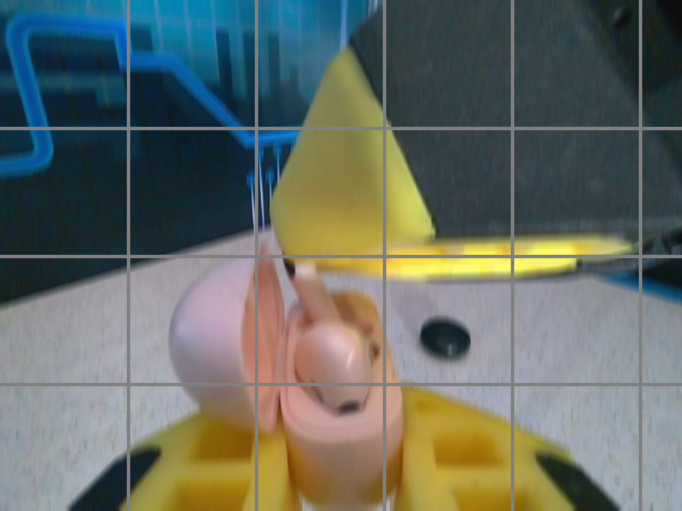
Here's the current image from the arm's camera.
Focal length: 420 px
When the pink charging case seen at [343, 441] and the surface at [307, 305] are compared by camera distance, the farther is the surface at [307, 305].
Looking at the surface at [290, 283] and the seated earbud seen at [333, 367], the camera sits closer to the seated earbud seen at [333, 367].
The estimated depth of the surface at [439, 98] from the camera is 2.4 in.
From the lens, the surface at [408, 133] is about 2.4 in away.
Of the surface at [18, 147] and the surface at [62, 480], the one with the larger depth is the surface at [18, 147].
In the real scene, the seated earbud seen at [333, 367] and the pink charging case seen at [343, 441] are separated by 0.4 in, point to point.
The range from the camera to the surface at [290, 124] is 27.0 in.
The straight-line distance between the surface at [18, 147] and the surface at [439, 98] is 20.6 in.
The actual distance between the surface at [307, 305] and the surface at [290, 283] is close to 17.5 in.
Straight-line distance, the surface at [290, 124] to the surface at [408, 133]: 26.1 in.
